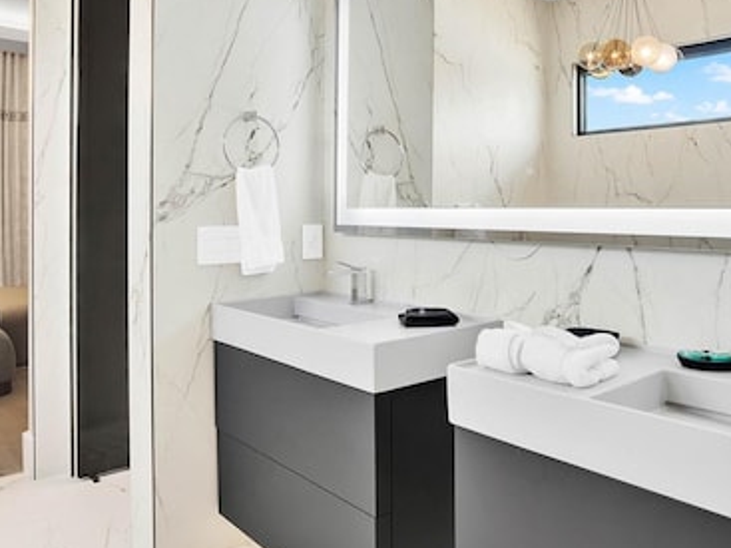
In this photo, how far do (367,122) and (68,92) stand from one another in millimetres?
1543

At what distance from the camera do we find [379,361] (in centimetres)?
158

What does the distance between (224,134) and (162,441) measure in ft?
3.29

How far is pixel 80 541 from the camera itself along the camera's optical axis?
2526 millimetres

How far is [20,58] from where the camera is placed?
642 centimetres

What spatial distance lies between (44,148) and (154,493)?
1.69 metres

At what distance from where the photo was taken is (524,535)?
1.31m

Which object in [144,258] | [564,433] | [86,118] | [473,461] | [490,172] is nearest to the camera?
[564,433]

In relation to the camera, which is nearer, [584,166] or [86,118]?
[584,166]

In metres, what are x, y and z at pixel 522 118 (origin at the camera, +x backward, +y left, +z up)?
(-1.70, -0.42, 0.41)

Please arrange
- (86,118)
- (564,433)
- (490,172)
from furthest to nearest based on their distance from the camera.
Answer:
1. (86,118)
2. (490,172)
3. (564,433)

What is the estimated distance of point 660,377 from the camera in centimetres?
130

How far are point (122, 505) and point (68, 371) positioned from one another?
0.66m

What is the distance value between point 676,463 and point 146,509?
1768mm

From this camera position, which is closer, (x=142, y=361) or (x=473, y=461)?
(x=473, y=461)

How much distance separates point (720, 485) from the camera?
955 mm

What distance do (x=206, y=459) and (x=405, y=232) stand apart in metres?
1.01

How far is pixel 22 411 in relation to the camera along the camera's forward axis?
4004mm

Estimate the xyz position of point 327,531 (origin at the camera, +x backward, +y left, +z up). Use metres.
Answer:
(-1.82, 0.09, -0.66)

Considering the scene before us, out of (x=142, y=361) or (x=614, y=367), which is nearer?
(x=614, y=367)

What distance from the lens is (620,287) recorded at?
1.53m

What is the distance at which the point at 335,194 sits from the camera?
240 centimetres

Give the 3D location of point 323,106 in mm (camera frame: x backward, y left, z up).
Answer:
(-2462, 152, 626)
